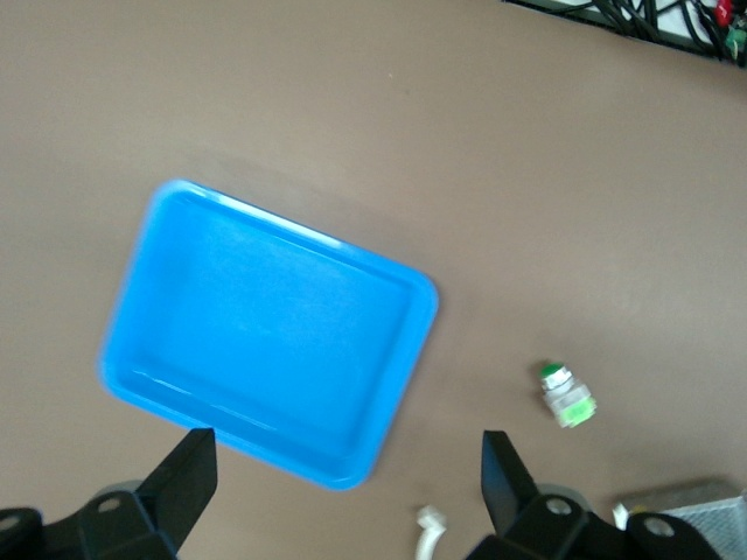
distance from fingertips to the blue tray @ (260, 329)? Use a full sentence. From the fingertips, the distance to the blue tray comes to 38.5 cm.
